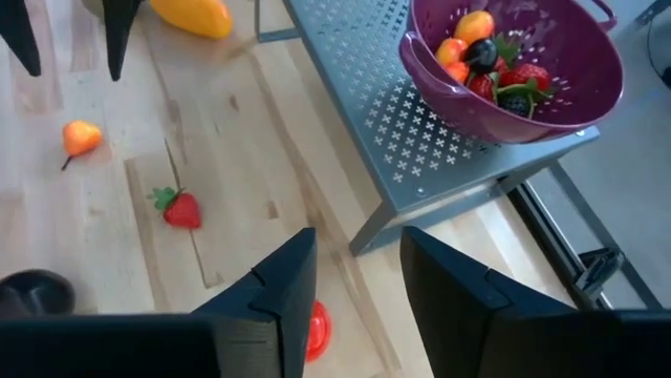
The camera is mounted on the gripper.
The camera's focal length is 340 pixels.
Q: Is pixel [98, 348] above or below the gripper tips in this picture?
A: below
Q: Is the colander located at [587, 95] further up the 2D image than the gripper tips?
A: yes
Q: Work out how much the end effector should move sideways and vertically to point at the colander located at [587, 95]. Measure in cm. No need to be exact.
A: 17 centimetres to the right, 3 centimetres up
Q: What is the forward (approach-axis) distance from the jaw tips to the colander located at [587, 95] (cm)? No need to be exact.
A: 15 centimetres
